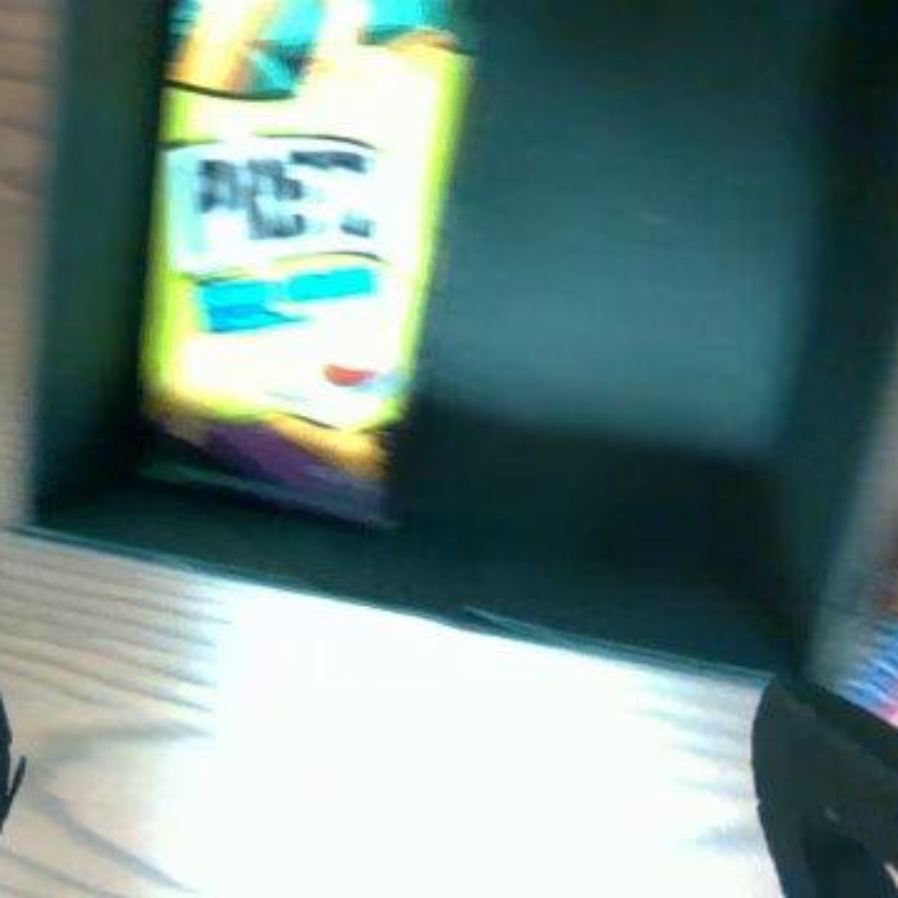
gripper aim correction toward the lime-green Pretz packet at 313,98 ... Left by 0.6 inches and up by 2.6 inches
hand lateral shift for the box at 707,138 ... Right by 3.8 inches
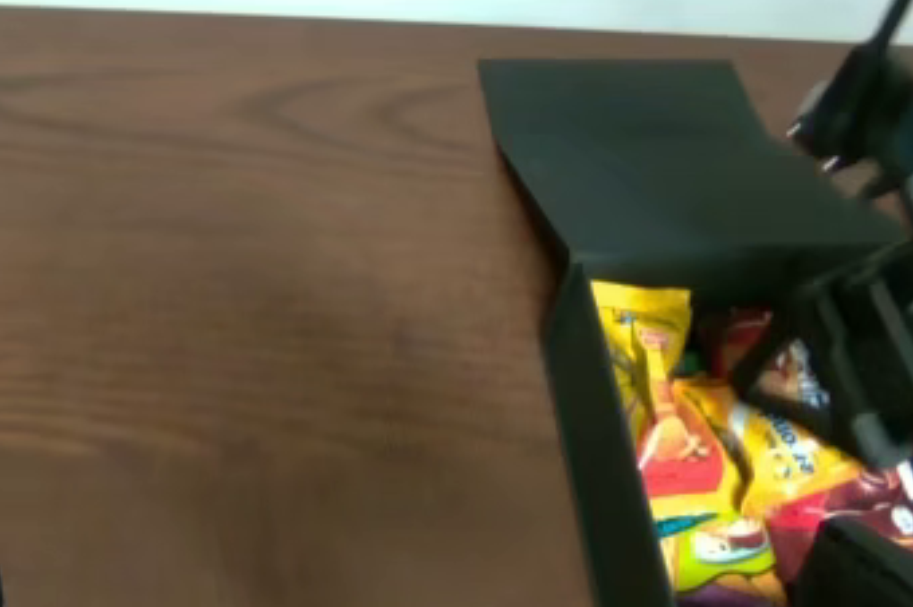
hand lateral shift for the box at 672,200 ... Right by 6.5 inches
